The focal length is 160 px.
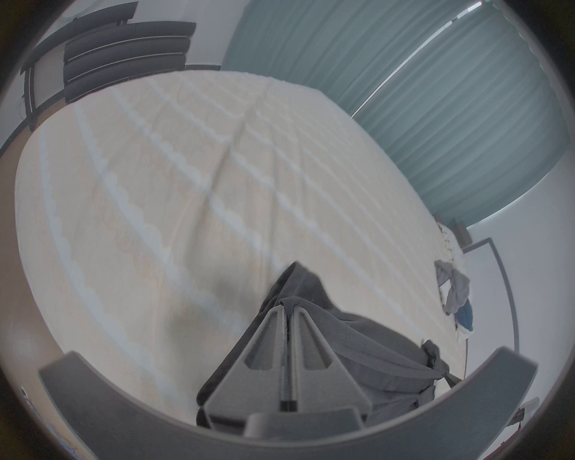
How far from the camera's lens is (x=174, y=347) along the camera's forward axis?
8.2 centimetres

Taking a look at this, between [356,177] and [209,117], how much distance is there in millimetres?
360

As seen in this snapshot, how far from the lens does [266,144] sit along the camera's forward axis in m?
0.244

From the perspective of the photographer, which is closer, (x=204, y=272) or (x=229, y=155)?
(x=204, y=272)

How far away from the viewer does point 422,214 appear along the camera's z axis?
2.434 ft

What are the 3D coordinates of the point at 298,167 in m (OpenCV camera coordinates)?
(0.021, -0.109, 0.258)

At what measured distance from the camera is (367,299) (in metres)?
0.209

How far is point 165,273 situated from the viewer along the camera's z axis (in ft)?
0.336

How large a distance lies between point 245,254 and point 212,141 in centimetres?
16.6

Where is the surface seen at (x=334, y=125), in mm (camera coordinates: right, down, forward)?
(194, -416, 532)

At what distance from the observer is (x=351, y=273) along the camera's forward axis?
21.4 centimetres

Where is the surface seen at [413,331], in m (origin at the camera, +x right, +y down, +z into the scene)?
(0.281, 0.222, 0.242)

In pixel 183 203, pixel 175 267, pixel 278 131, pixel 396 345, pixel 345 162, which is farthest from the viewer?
pixel 345 162

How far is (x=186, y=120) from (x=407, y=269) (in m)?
0.546

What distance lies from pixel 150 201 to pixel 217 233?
0.244ft

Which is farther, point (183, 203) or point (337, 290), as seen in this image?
point (337, 290)

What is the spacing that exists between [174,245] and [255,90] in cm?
47.3

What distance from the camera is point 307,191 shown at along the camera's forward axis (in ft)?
0.790

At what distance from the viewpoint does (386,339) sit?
0.597 ft

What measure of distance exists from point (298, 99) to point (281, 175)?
51.1 cm

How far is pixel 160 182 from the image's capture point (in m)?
0.129

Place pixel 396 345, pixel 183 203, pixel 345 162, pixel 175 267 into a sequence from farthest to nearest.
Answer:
pixel 345 162
pixel 396 345
pixel 183 203
pixel 175 267

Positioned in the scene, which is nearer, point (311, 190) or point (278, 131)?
point (311, 190)
